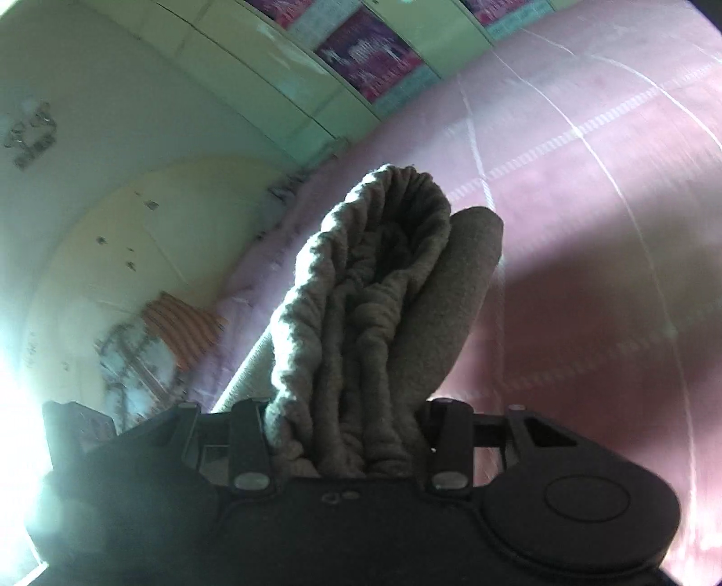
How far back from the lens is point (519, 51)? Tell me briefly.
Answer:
65.2 centimeters from the camera.
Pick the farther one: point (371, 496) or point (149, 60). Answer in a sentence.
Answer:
I think point (149, 60).
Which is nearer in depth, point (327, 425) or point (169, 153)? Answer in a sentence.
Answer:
I'd say point (327, 425).
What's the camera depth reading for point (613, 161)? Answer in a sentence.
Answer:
The depth is 26.1 centimeters.
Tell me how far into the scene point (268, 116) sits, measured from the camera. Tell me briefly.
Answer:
Around 180.0 centimeters.
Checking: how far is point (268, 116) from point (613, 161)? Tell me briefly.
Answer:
Straight line: 200.9 centimeters.
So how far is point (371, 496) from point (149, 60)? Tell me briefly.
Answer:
Around 247.6 centimeters.
